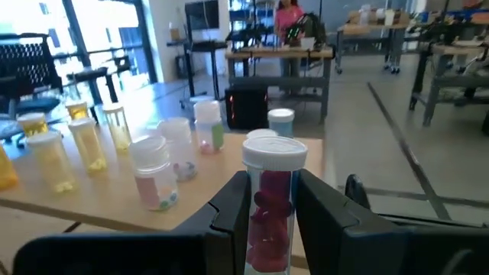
Input: Suppose the white-capped yellow bottle at 82,125 is pushed on its left side, camera view. Does it slide toward the ribbed white cap at 173,127?
Output: yes
Input: After exchanging the two side halves of this picture, would the right half contain the white-capped yellow bottle at 82,125?
Output: yes
